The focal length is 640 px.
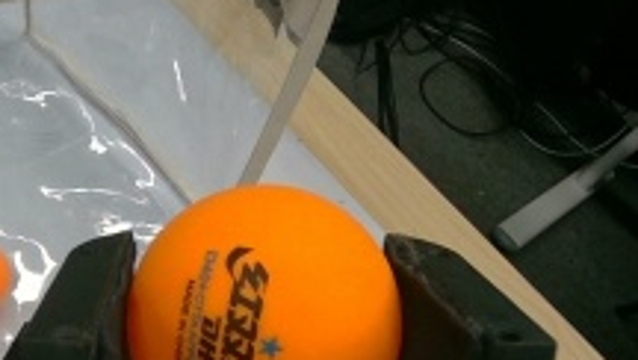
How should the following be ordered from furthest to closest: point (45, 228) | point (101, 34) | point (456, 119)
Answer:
point (456, 119) → point (101, 34) → point (45, 228)

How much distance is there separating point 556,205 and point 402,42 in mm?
593

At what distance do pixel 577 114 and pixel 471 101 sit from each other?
31.3 cm

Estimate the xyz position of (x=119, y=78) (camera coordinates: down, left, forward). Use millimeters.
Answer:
(-71, 139, 439)

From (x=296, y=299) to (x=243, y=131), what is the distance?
0.299 meters

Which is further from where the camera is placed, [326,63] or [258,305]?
[326,63]

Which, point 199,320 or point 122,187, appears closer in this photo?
point 199,320

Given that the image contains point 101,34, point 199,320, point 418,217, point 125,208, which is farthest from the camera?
point 418,217

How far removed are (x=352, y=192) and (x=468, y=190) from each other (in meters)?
1.128

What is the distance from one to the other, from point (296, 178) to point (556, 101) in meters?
1.600

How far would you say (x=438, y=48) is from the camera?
6.250 feet

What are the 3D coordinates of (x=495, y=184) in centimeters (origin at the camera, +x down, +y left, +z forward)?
(1.6, -40.7, 162.7)

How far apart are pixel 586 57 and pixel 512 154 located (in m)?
0.308

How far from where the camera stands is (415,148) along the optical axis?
159.8 cm

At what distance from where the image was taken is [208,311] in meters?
0.067

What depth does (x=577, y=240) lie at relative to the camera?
1.618 metres

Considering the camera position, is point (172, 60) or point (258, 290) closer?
point (258, 290)

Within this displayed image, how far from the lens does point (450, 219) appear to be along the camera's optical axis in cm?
52.4

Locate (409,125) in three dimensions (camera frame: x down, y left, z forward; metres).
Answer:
(-0.129, -0.210, 1.646)

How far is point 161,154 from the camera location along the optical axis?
0.410 metres

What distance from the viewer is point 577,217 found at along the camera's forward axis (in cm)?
167.7

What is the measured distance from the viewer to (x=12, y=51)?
16.34 inches

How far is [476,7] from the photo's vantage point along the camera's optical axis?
2.020 metres
